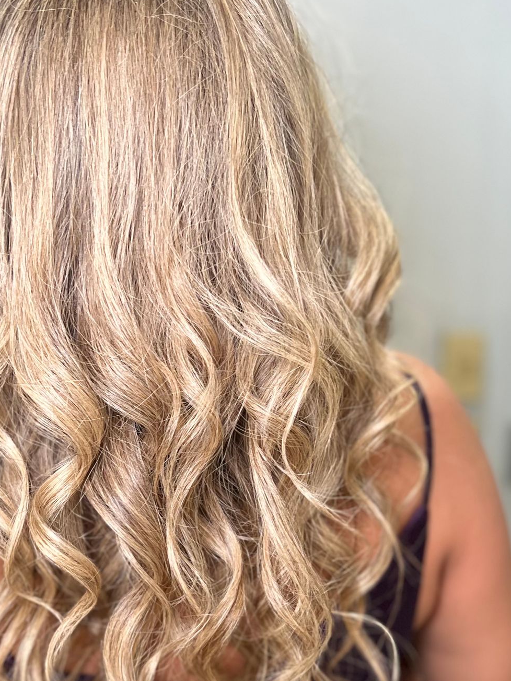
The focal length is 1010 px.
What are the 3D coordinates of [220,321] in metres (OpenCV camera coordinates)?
(-0.03, -0.01, 0.72)

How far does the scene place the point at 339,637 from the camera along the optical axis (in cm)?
86

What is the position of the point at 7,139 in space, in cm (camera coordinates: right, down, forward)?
(-17, -14, 70)

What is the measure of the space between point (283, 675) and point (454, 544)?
0.63ft

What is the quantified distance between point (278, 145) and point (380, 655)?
1.48 ft

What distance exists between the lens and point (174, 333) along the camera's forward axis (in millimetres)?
708

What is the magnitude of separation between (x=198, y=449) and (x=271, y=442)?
6cm

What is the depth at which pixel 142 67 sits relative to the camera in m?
0.69

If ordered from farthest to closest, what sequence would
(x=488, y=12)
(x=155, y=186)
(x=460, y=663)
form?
1. (x=488, y=12)
2. (x=460, y=663)
3. (x=155, y=186)

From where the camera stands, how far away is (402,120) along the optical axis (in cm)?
142

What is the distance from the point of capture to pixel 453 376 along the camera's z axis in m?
1.54

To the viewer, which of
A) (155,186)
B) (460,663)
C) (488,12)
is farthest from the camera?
(488,12)

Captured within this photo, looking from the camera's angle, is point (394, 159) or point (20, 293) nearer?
point (20, 293)

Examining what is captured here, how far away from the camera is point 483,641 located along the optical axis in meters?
0.95

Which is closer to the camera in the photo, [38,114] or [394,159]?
[38,114]

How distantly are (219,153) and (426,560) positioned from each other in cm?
40

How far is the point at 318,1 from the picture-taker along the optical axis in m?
1.36

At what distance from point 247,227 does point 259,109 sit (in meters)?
0.08

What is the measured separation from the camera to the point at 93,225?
695 millimetres

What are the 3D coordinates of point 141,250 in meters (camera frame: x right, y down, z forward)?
(-0.08, -0.06, 0.70)

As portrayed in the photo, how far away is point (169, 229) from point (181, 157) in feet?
0.16

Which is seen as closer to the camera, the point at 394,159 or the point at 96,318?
the point at 96,318

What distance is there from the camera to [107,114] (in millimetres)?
687
